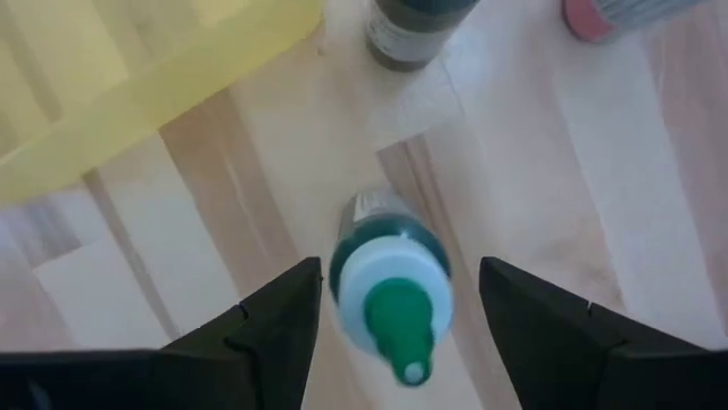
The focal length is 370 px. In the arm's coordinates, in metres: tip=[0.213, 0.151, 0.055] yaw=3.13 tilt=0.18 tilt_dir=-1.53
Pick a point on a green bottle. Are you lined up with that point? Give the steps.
Green bottle: pixel (390, 268)
Going straight down, the gripper lands at: (400, 269)
Error right in the image ≈ -0.004 m
Error up in the image ≈ 0.009 m
Image right, in the arm's axes = (cos(yaw), sin(yaw)) = (cos(3.13), sin(3.13)) = (-1.000, 0.012)
Image up, in the arm's axes = (-sin(yaw), cos(yaw)) = (-0.012, -1.000)
Move = error right × image right + error up × image up = -0.004 × (-1.000, 0.012) + 0.009 × (-0.012, -1.000) = (0.004, -0.009) m
New position = tip + move = (0.213, 0.151) + (0.004, -0.009) = (0.217, 0.142) m
Length of the move = √(0.004² + (-0.009)²) = 0.010 m
Lined up (within 0.02 m)? 0.010 < 0.02, so yes
